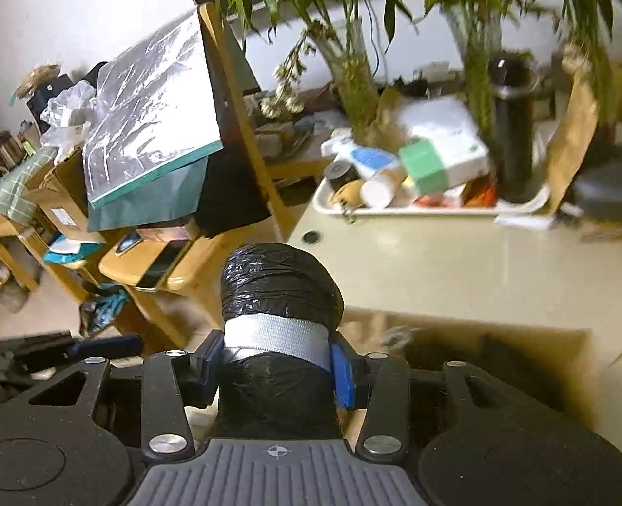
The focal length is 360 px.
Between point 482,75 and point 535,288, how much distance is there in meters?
0.360

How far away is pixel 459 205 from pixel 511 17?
313 millimetres

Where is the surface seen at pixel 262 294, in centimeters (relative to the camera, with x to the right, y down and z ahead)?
(-1.8, 1.5, 13.2)

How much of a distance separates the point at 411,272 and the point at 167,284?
49.6cm

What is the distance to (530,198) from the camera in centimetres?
51.5

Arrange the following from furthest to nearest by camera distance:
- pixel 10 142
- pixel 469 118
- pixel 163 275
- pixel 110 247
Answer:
pixel 10 142
pixel 110 247
pixel 163 275
pixel 469 118

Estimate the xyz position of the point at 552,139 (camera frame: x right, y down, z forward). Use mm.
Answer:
(403, -183, 487)

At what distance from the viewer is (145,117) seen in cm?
79.0

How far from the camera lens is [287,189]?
1228mm

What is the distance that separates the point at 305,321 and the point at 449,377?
2.37 inches

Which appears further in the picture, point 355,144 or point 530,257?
point 355,144

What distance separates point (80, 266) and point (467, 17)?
116.8cm

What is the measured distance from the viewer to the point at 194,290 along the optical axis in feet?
2.491

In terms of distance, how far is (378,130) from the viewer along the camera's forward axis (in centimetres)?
70.2

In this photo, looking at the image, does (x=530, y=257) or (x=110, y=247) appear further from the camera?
(x=110, y=247)

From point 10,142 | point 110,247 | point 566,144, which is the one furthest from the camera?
point 10,142

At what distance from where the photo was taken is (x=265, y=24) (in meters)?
1.120

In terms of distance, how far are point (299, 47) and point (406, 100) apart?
31.7cm

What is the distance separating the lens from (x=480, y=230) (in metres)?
0.523

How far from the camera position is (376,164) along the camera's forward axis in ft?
2.168

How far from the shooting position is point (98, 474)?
0.040 metres

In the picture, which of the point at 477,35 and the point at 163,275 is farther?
the point at 163,275

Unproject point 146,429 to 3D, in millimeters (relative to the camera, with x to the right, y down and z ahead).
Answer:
(-30, 33, 58)
